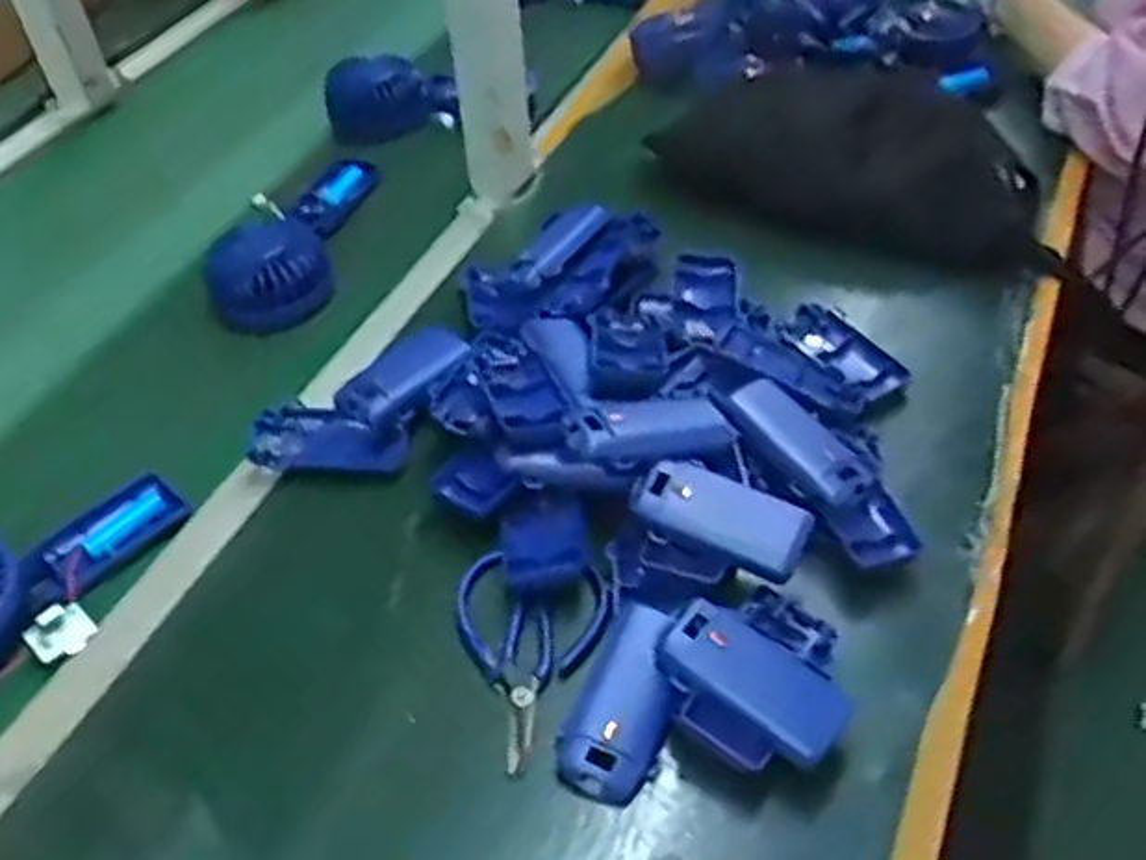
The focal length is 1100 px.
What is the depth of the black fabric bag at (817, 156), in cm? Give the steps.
Edge pixels: (648, 134), (1035, 229)
Actual size ≈ 34.1 cm
Size in the image = √((1035 - 648)² + (229 - 134)²) = 398 px
Depth = focal length × actual size / size in the image = 1100 × 34.1 / 398 = 94.2 cm
